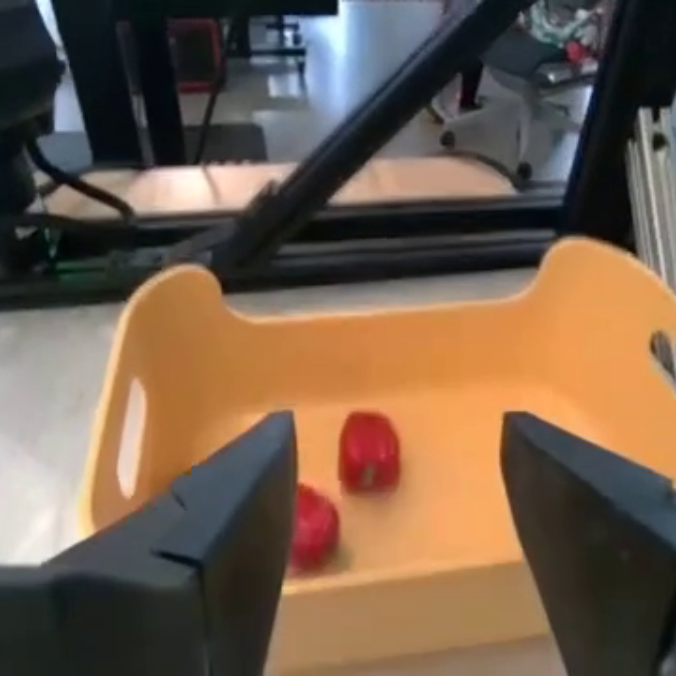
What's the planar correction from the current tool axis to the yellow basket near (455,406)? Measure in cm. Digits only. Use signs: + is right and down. +3.9, +6.7
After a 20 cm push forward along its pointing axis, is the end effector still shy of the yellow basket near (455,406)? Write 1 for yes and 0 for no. 0
